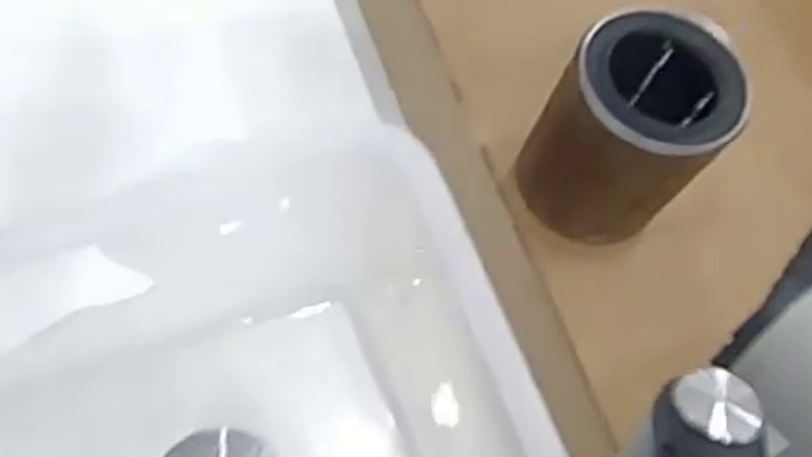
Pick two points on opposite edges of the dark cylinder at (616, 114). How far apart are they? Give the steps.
True span ≈ 5.0 cm
Edge pixels: (567, 65), (688, 186)
Span in pixels = √((688 − 567)² + (186 − 65)²) = 171 px
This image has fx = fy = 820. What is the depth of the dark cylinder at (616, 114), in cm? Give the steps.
Distance = focal length × true span / span in pixels = 820 × 5.0 / 171 = 24.0 cm
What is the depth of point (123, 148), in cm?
30.9
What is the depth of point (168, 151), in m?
0.308
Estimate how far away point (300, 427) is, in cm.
26.3
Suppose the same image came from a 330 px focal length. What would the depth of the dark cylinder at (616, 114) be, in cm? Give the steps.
Distance = focal length × true span / span in pixels = 330 × 5.0 / 171 = 9.6 cm
